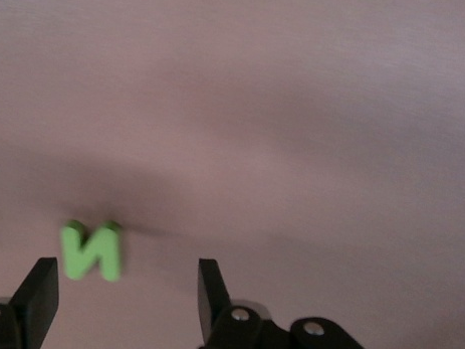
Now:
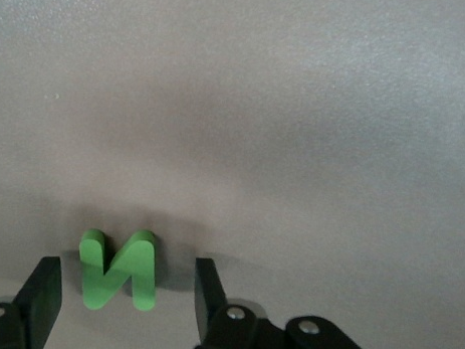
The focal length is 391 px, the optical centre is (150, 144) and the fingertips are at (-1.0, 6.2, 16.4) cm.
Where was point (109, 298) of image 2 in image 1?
[86, 271]
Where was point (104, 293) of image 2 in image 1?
[82, 267]
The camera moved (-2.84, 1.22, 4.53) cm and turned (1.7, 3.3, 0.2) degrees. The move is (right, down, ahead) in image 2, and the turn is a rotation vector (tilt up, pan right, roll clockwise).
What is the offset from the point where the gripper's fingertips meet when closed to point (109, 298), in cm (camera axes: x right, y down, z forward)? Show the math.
Match in image 1: (86, 271)
Lens distortion: small
Without the rotation = (86, 271) rotated by (-1.7, -3.3, -0.2) degrees = (62, 286)
Shift in x = 62 - 109 = -47 px
Pixels from centre = 62 - 150 = -88 px
Depth = (focal length · move right - pixels from centre · move ahead) / shift = (391 · (-2.84) - (-88) · 4.53) / (-47) = (-1110.44 - (-398.64)) / (-47) = -711.8 / (-47) = 15.1 cm
Right of the camera = (x - centre x) · depth / focal length = (109 - 150) · 15.1 / 391 = -1.6 cm
Down from the camera = (y - centre y) · depth / focal length = (298 - 144) · 15.1 / 391 = 5.9 cm
From the fingertips = (right, down, depth) - fingertips = (-1.6, 5.9, 15.1) - (-1.0, 6.2, 16.4) = (-0.6, -0.3, -1.3) cm
If I closed now, would that point be between the fingertips? yes
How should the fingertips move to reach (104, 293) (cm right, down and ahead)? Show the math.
Match in image 1: (82, 267)
Lens distortion: small
Without the rotation = (82, 267) rotated by (-1.7, -3.3, -0.2) degrees = (58, 282)
Shift in x = 58 - 104 = -46 px
Pixels from centre = 58 - 150 = -92 px
Depth = (focal length · move right - pixels from centre · move ahead) / shift = (391 · (-2.84) - (-92) · 4.53) / (-46) = (-1110.44 - (-416.76)) / (-46) = -693.68 / (-46) = 15.1 cm
Right of the camera = (x - centre x) · depth / focal length = (104 - 150) · 15.1 / 391 = -1.8 cm
Down from the camera = (y - centre y) · depth / focal length = (293 - 144) · 15.1 / 391 = 5.8 cm
From the fingertips = (right, down, depth) - fingertips = (-1.8, 5.8, 15.1) - (-1.0, 6.2, 16.4) = (-0.8, -0.4, -1.3) cm
If I closed now, would that point be between the fingertips? yes
